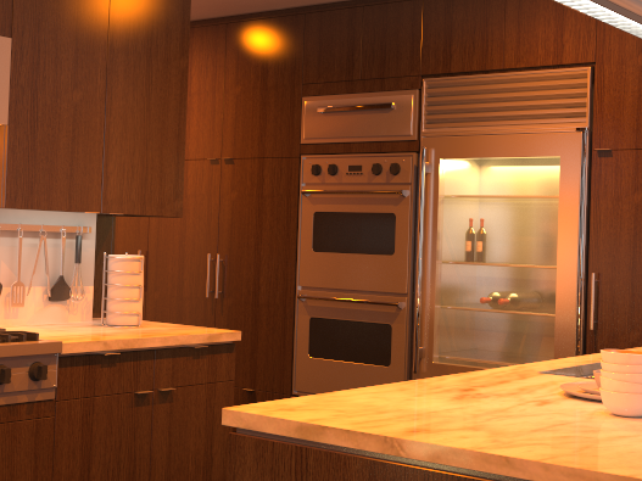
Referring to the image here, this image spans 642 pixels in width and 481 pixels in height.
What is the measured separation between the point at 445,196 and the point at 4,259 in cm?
213

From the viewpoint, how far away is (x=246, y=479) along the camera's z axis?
94.1 inches

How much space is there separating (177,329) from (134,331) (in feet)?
0.73

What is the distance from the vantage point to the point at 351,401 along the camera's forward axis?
2604mm

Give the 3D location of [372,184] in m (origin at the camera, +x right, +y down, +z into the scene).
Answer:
(0.27, -0.29, 5.62)

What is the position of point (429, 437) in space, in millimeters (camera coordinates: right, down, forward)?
(216, 391, 2147)

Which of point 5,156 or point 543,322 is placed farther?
point 543,322

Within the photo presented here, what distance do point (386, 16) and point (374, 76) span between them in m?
0.31

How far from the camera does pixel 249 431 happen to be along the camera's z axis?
7.89ft

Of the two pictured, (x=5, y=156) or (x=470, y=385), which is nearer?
(x=470, y=385)

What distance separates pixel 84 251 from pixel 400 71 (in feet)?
6.20

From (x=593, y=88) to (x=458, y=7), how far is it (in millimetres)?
774

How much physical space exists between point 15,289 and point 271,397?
203 centimetres

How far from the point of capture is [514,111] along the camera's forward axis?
16.7 feet

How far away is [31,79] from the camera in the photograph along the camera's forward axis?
4051 mm

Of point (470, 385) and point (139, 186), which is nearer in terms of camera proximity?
point (470, 385)

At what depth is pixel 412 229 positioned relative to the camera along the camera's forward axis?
5433 mm

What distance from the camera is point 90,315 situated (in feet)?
15.4

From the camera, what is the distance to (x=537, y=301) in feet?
16.4

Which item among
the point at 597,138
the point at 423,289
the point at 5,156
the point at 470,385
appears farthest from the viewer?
the point at 423,289

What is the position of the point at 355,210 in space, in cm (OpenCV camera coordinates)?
(18, -16, 566)

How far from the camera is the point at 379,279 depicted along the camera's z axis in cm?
555

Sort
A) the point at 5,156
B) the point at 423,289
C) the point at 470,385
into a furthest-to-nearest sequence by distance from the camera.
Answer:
the point at 423,289 > the point at 5,156 > the point at 470,385
